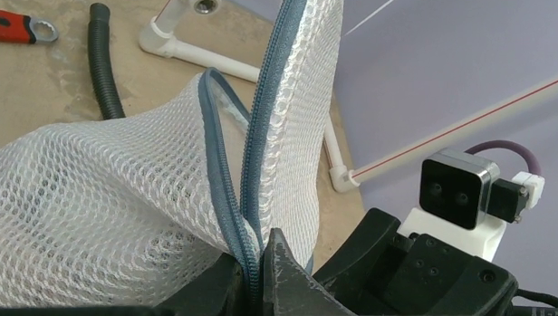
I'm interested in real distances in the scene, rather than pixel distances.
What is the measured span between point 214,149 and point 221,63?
0.527m

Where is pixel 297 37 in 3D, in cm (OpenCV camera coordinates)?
(0.5, -3.3, 10.8)

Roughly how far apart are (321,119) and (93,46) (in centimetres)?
41.5

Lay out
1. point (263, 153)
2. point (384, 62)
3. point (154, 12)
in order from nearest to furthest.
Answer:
point (263, 153), point (154, 12), point (384, 62)

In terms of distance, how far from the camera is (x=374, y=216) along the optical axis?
0.256 m

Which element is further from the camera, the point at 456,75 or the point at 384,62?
the point at 384,62

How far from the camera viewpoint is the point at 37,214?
0.426 feet

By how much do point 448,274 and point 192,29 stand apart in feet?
1.842

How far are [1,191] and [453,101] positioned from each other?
29.24 inches

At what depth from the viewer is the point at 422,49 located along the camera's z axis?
0.797 metres

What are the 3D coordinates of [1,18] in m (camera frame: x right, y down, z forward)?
(-0.295, -0.148, 0.417)

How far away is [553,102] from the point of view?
61.4cm

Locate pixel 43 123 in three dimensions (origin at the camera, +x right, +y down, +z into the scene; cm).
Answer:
(-25.3, -3.7, 41.8)

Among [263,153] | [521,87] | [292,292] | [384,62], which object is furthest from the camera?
[384,62]

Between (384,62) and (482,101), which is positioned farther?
(384,62)

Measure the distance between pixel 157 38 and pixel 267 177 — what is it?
480 millimetres

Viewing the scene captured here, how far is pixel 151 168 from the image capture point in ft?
0.413

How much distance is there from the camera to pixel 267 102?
0.107m

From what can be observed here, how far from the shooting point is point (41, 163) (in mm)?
138

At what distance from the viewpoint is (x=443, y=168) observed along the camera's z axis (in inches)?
9.54

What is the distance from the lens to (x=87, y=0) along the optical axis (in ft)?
1.709

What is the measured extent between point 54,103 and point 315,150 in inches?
15.02

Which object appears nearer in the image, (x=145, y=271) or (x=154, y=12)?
(x=145, y=271)
